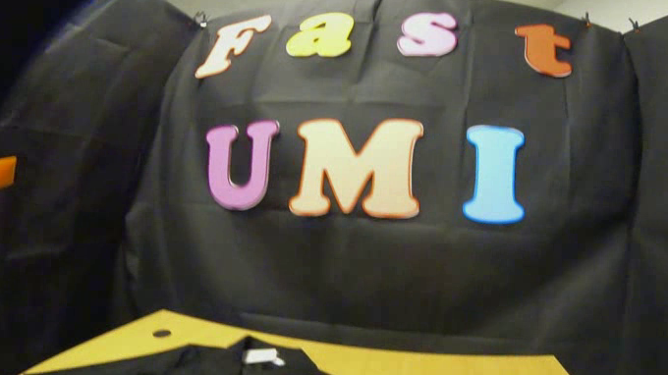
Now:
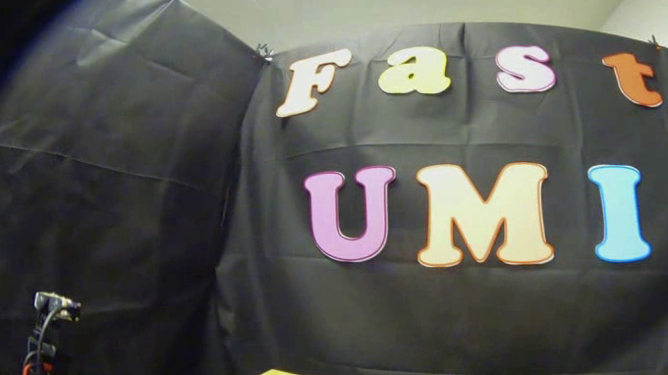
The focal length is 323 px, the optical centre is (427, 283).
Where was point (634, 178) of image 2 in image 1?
[516, 141]
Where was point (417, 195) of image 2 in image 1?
[297, 148]
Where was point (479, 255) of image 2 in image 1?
[346, 205]
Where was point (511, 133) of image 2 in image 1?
[397, 92]
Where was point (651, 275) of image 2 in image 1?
[524, 240]
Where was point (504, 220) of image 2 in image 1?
[373, 173]
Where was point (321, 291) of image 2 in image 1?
[212, 236]
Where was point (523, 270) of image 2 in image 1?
[388, 223]
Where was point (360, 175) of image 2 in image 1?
[250, 128]
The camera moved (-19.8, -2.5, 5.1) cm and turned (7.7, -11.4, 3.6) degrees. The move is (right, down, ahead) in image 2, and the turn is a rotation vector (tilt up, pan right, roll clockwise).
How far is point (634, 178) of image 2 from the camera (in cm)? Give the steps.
In image 1: (516, 141)
Lens distortion: too large to triangulate
Depth ≈ 73.2 cm
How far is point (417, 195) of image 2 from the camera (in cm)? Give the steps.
In image 1: (297, 148)
Lens distortion: too large to triangulate
Depth ≈ 86.3 cm
